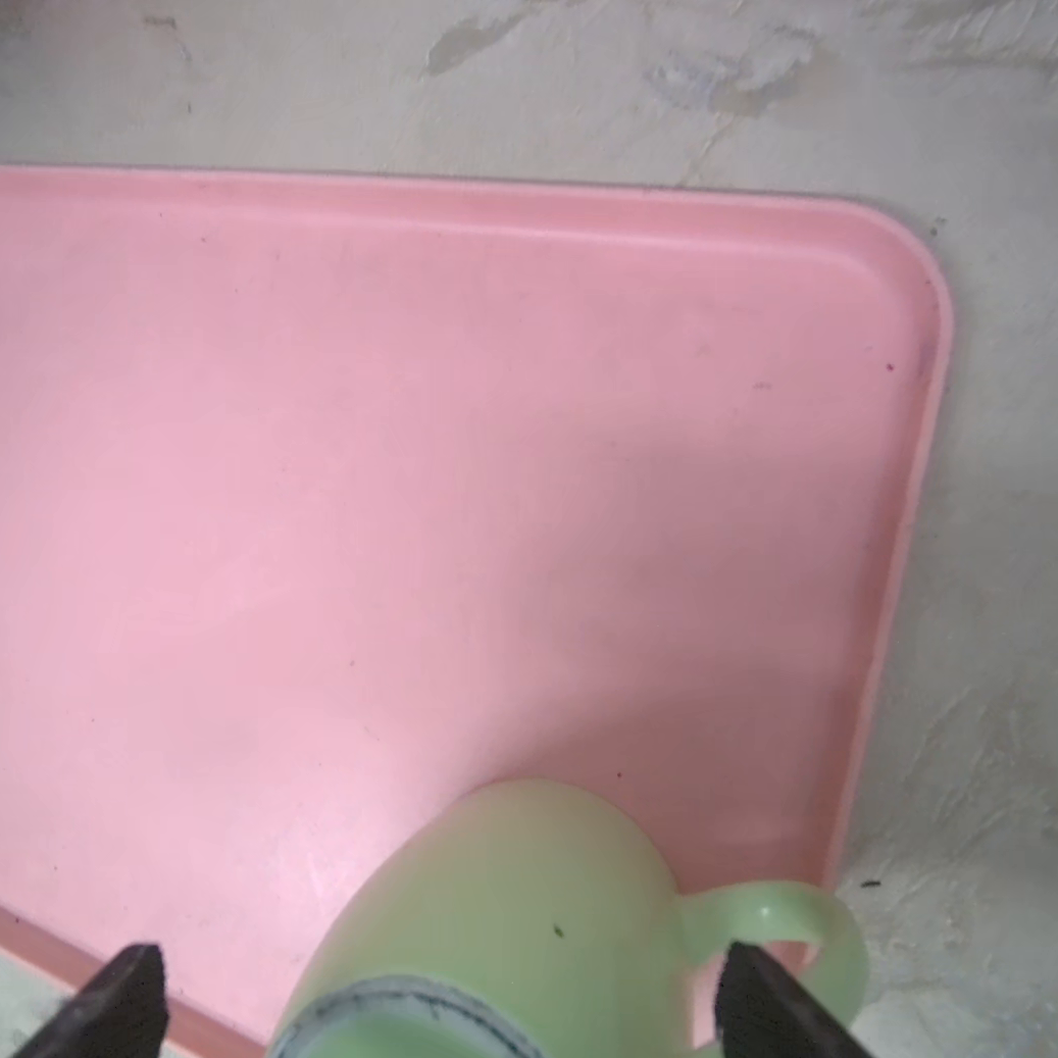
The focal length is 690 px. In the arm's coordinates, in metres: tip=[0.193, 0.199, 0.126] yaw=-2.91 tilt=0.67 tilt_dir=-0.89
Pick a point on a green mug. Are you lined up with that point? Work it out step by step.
Green mug: pixel (493, 955)
Where the gripper would land if lowered vertically: (449, 979)
Gap right in the image ≈ 0.004 m
Gap up in the image ≈ 0.001 m
Image right, in the arm's axes = (cos(yaw), sin(yaw)) = (cos(-2.91), sin(-2.91)) = (-0.973, -0.230)
Image up, in the arm's axes = (-sin(yaw), cos(yaw)) = (0.230, -0.973)
Move = gap right × image right + gap up × image up = 0.004 × (-0.973, -0.230) + 0.001 × (0.230, -0.973) = (-0.004, -0.002) m
New position = tip + move = (0.193, 0.199) + (-0.004, -0.002) = (0.189, 0.197) m
Distance to move = √((-0.004)² + (-0.002)²) = 0.004 m
Lined up (within 0.02 m)? 0.004 < 0.02, so yes
